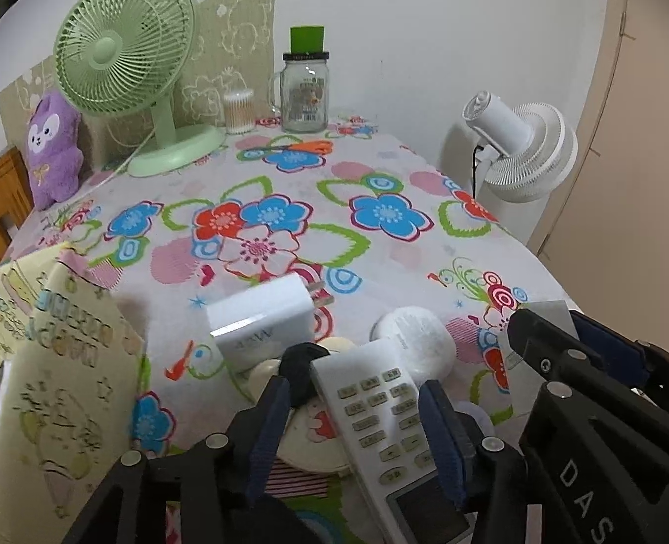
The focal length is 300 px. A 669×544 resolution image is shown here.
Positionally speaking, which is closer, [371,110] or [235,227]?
[235,227]

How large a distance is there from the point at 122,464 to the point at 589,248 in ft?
4.25

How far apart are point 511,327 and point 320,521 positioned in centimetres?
12.9

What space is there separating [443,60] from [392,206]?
1.763 ft

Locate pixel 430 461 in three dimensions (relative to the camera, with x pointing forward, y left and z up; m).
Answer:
(0.108, -0.041, -0.081)

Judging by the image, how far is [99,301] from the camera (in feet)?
0.42

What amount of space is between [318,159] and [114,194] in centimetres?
30.1

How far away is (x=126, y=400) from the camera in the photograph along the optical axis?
13.5cm

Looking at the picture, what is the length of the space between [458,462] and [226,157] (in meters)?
0.44

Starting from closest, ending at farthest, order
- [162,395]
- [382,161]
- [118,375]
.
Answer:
[118,375], [162,395], [382,161]

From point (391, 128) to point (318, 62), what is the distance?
0.32 meters

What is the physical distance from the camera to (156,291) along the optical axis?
0.704 feet

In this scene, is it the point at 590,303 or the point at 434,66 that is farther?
the point at 590,303

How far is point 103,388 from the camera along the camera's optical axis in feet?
0.38

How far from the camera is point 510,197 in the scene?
60.5 centimetres

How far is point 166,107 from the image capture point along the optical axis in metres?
0.37

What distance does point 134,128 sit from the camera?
1.448ft

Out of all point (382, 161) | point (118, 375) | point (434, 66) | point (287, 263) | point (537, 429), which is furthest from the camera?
point (434, 66)

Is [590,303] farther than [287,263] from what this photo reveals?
Yes

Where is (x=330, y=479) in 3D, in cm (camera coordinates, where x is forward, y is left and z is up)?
(12.7, 0.3, -10.4)

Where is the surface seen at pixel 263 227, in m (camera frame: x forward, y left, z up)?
(0.272, 0.065, 0.041)

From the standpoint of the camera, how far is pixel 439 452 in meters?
0.07

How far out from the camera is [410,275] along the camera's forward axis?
23.1cm
